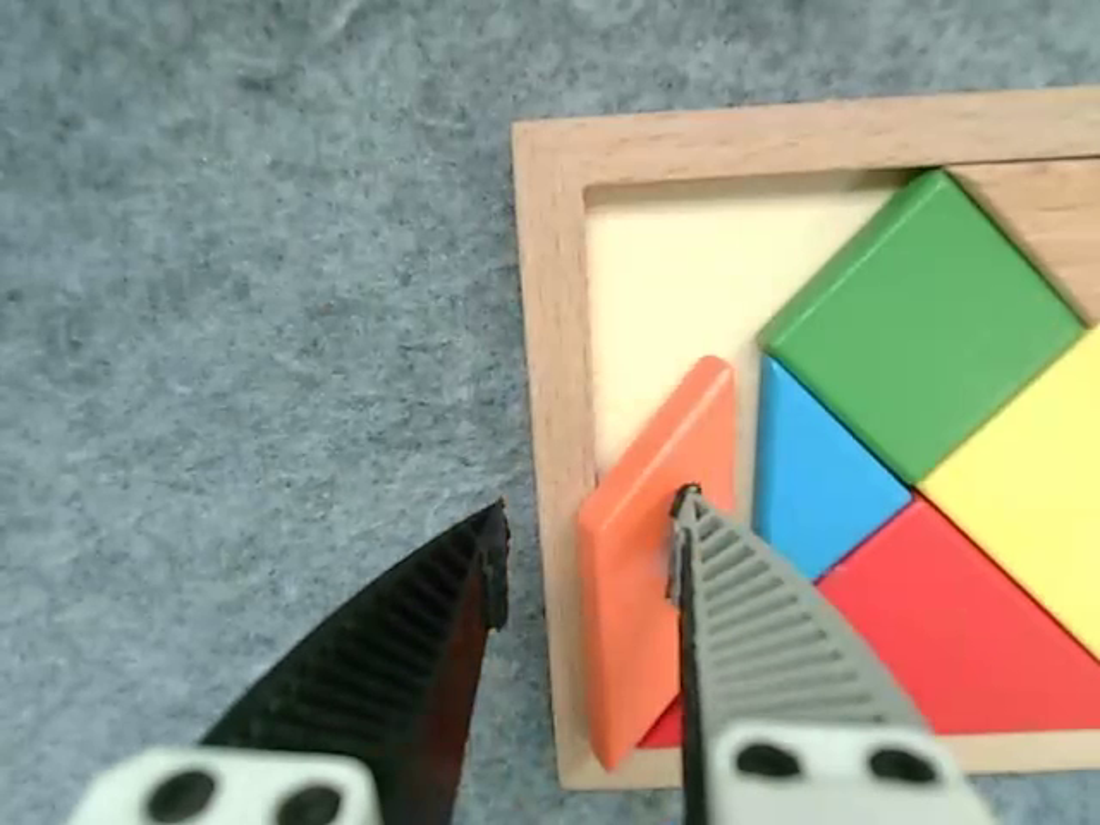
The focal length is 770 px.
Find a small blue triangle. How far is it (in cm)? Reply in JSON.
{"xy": [822, 483], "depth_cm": 12.6}
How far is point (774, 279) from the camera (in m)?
0.12
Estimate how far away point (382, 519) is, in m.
0.14
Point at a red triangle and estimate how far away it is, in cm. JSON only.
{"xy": [963, 645], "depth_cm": 13.6}
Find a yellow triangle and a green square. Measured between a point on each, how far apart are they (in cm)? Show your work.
Yellow triangle: at (1030, 514), depth ≈ 12.8 cm
Green square: at (925, 320), depth ≈ 11.7 cm
Gap across the image ≈ 3.8 cm
Depth gap = 12.8 - 11.7 = 1.1 cm
Total distance = sqrt(gap across the image^2 + depth gap^2) = sqrt(3.8^2 + 1.1^2) = 4.0 cm
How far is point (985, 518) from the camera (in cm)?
12.8
